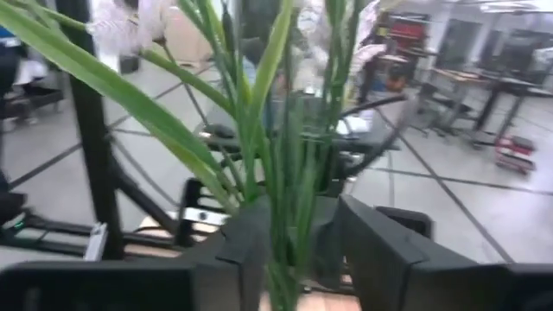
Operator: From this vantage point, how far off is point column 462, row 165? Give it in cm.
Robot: It's about 335.5 cm away.
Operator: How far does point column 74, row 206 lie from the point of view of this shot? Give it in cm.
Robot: 190.8 cm, roughly.
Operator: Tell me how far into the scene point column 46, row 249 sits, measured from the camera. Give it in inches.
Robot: Approximately 23.2 in.
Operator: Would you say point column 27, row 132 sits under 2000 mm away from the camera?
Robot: no
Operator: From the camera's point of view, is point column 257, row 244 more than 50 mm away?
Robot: yes
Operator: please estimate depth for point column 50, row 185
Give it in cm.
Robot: 206.6 cm from the camera.
